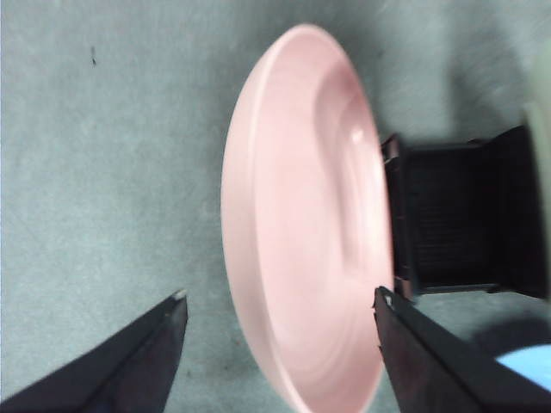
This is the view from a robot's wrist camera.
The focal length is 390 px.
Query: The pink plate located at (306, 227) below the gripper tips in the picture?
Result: No.
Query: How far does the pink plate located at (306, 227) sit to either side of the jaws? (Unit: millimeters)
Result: The side-to-side move that centers the gripper on the pink plate is 15 mm to the right.
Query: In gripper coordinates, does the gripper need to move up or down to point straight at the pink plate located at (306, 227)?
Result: In the gripper's own frame, the vertical direction toward the pink plate located at (306, 227) is down.
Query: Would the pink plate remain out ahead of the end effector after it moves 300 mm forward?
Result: no
